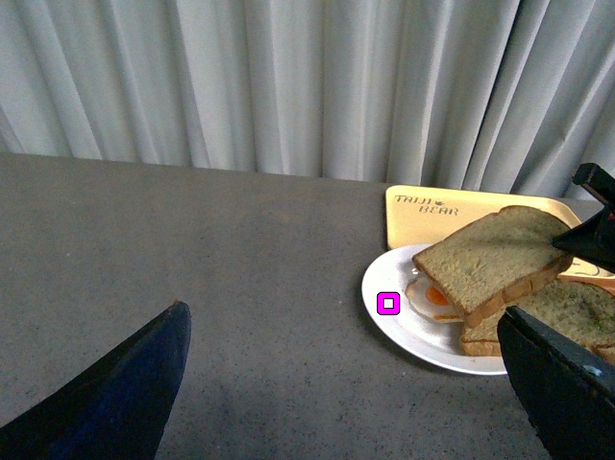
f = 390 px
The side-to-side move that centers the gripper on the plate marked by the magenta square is 83 millimetres right.
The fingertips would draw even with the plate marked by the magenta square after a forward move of 258 millimetres.
